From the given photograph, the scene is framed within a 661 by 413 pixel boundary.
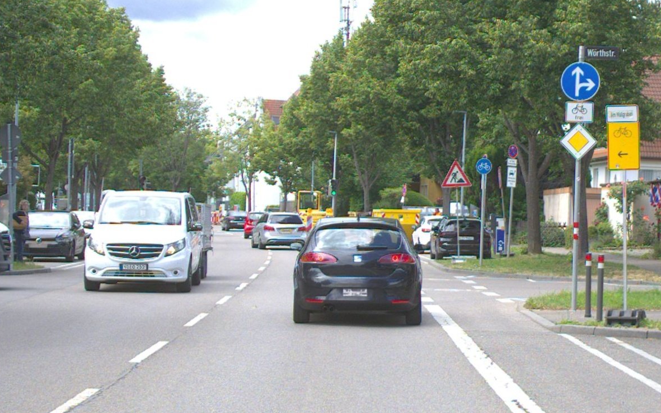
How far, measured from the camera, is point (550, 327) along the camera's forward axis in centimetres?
2581

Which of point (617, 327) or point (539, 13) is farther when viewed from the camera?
point (539, 13)

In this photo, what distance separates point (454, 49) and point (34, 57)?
1066 cm

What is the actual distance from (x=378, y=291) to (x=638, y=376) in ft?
23.2

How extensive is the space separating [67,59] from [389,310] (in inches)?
797

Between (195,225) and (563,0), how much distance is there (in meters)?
16.4

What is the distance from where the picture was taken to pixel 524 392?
639 inches

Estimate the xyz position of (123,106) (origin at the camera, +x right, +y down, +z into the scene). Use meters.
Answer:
(-7.78, -3.74, 72.67)

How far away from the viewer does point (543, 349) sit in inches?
832

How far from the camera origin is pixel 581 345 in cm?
2211

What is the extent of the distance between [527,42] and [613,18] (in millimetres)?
2258

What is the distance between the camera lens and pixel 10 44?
142 feet

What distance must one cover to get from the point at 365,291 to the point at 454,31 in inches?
968

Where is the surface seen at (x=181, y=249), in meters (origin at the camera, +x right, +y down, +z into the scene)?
(-2.73, 0.79, 35.26)

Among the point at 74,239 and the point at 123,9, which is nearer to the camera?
the point at 74,239

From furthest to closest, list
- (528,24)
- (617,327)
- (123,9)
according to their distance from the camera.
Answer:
1. (123,9)
2. (528,24)
3. (617,327)

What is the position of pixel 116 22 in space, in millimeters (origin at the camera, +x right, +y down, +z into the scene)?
(-8046, -6858, 72461)

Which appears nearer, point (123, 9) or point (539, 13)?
point (539, 13)

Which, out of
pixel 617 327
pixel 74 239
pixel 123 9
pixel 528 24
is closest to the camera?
pixel 617 327

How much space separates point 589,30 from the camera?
46.3m

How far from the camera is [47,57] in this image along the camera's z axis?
43228mm

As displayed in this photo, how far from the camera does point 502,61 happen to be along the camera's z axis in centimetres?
4631

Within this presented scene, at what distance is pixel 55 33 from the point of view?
43.7 meters
